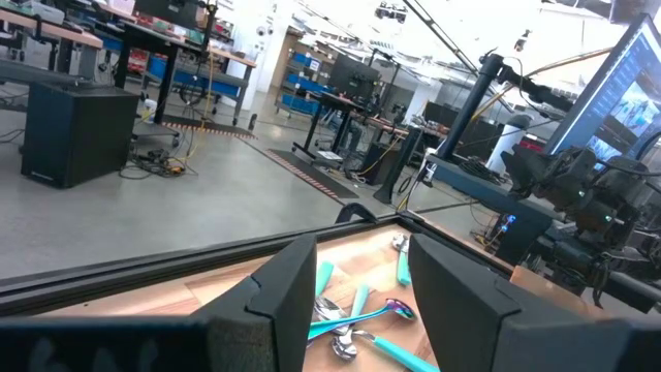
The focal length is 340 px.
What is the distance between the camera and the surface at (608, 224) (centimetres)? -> Maybe 57.0 cm.
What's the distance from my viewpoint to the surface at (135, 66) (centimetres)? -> 406.7 cm.
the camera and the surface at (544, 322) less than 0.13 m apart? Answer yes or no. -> Yes.
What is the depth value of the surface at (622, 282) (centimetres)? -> About 89.9 cm from the camera.
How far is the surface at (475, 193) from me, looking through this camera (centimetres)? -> It's about 112.0 cm away.
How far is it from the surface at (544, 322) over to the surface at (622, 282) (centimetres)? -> I get 115.6 cm.
